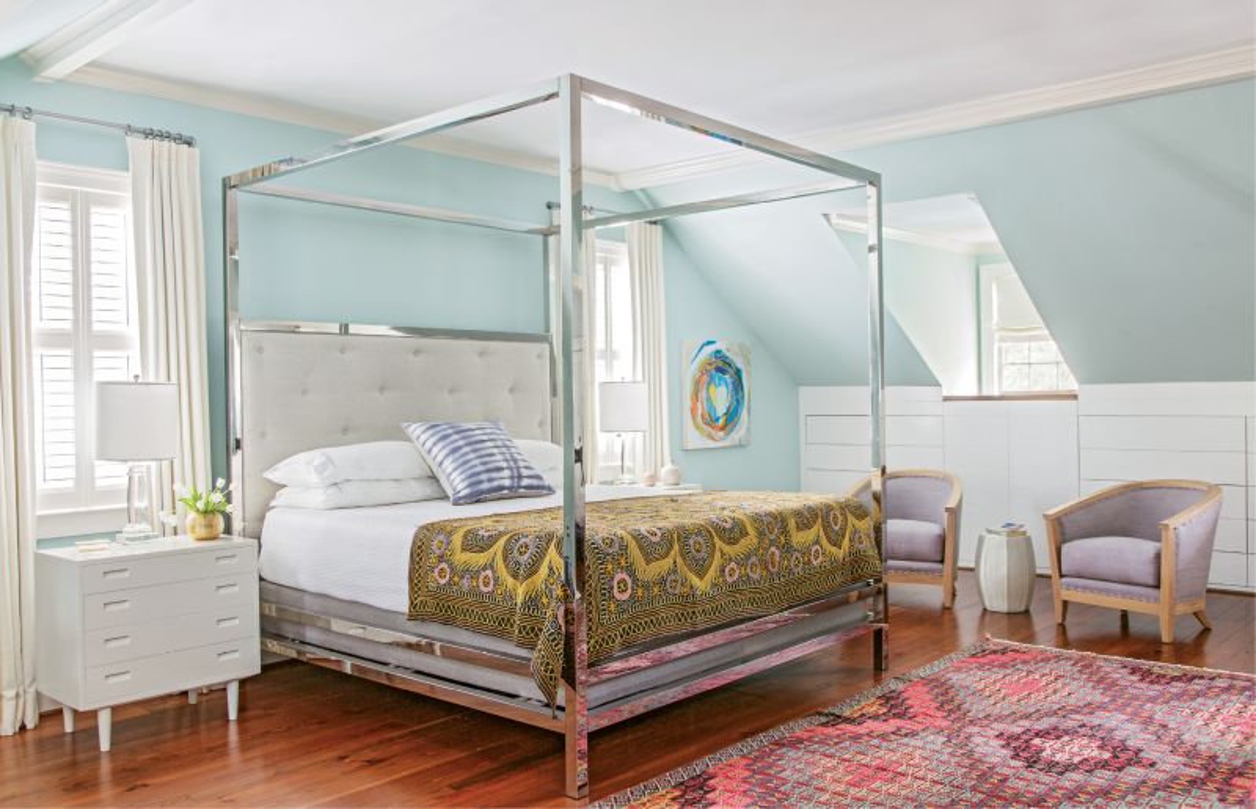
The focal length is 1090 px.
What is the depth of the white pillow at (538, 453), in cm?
556.2
